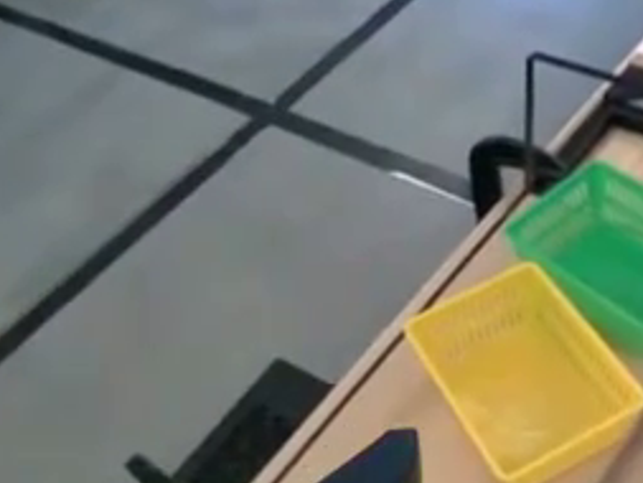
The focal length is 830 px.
Input: Range to point (603, 47)? In metres, please.
Output: about 2.44 meters
Input: I want to know how far point (616, 29) is from point (207, 199). In metres, please.
Output: about 1.33 meters
Input: Depth check: is point (255, 235) in front of point (135, 11) from the camera's point of view? Answer yes or no.
Output: yes
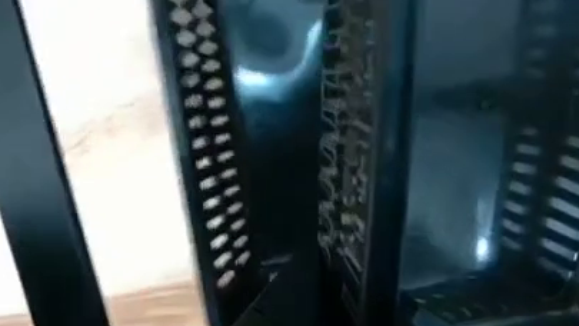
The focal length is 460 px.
Input: Range to point (513, 52)? In metres, please.
Output: about 0.20 meters
Input: I want to know how far point (153, 157) is from point (309, 6). In metres, please.
Output: about 0.11 meters
Input: Depth check: is point (153, 157) in front of point (233, 156) from the camera's point of view? Answer yes or no.
Output: no
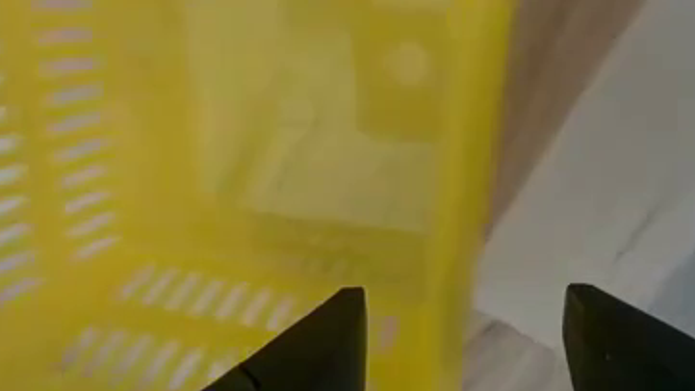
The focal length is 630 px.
Input: Range to point (409, 260)? In metres, please.
Output: about 0.16 meters
Input: I want to know how far point (642, 185) is from point (409, 260). In metres, please.
Output: about 0.06 meters
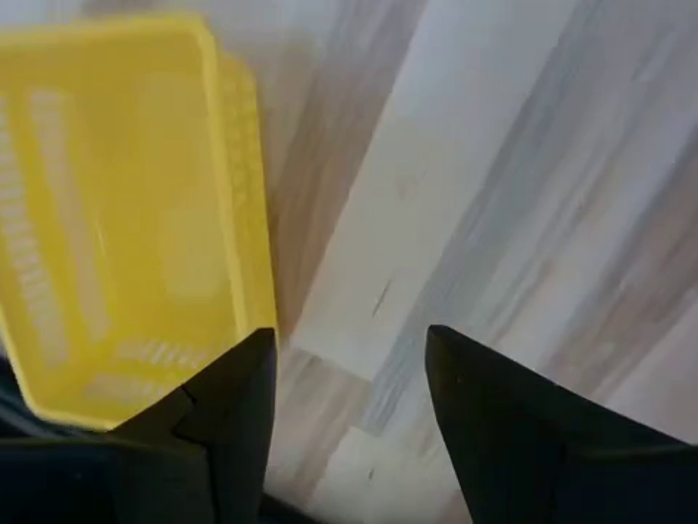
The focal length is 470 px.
Input: Range to point (131, 198)? In metres, please.
Output: about 0.21 meters
Input: I want to know how far point (528, 329) is from point (90, 232). In metres, please.
Output: about 0.20 meters
